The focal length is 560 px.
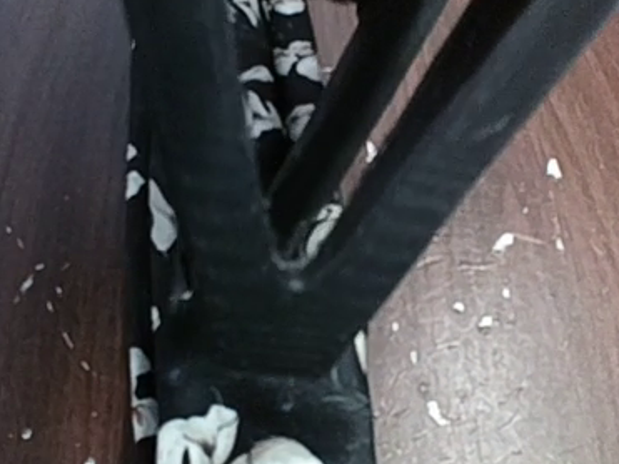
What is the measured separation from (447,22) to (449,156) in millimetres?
134

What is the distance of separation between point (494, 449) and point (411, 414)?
20 mm

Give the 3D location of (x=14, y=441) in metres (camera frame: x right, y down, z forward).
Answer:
(-0.061, 0.043, 0.100)

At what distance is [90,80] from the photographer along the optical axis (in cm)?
15.2

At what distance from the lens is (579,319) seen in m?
0.125

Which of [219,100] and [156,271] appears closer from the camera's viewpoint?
[219,100]

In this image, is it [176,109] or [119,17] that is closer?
[176,109]

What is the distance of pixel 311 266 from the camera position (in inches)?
2.71

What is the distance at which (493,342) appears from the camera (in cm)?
12.1

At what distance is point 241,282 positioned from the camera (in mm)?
66

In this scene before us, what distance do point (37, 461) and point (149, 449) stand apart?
0.079 feet

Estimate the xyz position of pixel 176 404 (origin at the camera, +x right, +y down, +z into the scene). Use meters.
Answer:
(-0.021, 0.028, 0.086)

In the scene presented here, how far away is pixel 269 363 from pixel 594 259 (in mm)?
101

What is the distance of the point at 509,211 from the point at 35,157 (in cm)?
12.5

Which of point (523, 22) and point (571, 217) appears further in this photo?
point (571, 217)

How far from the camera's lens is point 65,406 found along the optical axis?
10.5 centimetres

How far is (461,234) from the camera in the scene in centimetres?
13.5

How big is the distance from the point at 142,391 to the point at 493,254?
0.284ft

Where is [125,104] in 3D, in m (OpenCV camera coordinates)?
(-0.051, -0.036, 0.148)

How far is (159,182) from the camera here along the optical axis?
125mm

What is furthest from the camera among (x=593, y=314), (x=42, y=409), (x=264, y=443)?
(x=593, y=314)

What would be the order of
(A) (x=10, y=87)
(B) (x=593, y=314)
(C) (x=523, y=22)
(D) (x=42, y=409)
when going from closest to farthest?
(C) (x=523, y=22) < (D) (x=42, y=409) < (B) (x=593, y=314) < (A) (x=10, y=87)

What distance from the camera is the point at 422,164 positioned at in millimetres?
62
